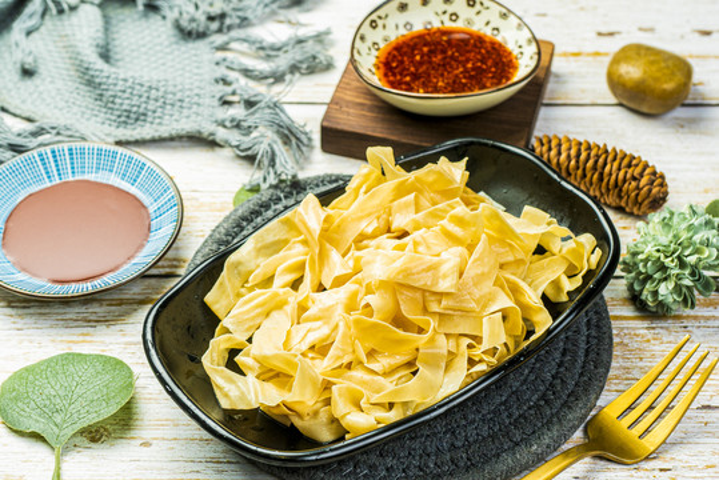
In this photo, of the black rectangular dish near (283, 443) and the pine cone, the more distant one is the pine cone.
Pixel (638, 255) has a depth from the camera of 52 centimeters.
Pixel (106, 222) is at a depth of 55 centimeters.
